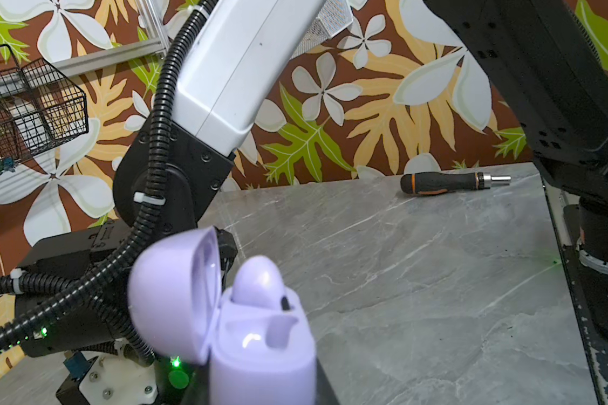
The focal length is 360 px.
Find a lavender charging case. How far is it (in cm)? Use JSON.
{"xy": [224, 336], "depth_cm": 7.3}
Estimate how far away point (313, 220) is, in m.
0.663
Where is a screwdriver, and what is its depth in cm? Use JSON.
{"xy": [429, 183], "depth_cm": 59.6}
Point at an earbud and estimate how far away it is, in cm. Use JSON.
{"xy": [253, 273], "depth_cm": 8.8}
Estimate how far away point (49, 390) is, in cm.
49.4
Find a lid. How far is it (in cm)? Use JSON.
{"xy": [174, 277], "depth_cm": 7.5}
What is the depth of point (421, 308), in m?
0.406
